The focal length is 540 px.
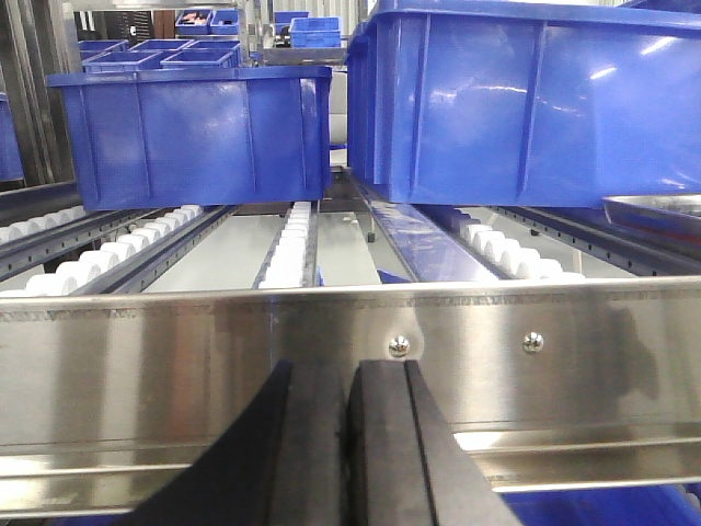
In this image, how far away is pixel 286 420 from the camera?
0.284 ft

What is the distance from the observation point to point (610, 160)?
1.642 feet

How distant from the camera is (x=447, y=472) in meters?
0.08

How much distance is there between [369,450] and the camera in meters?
0.08

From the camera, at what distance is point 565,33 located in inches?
18.09

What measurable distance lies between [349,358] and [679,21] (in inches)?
17.24

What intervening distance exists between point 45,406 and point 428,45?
15.12 inches

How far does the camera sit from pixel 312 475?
75mm

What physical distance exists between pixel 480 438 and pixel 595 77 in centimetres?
36.9

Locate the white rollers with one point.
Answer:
(290, 236)

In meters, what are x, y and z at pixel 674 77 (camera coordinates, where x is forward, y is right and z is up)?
(0.492, 0.303, 0.146)

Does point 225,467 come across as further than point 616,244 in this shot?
No

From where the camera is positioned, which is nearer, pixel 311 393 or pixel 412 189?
pixel 311 393

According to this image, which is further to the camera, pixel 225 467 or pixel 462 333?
pixel 462 333

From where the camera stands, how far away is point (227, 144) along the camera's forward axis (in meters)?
0.69

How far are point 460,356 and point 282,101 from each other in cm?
50.5

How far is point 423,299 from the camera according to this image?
0.745 ft

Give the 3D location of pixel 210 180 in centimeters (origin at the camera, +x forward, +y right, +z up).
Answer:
(71.3, -16.7, 7.8)
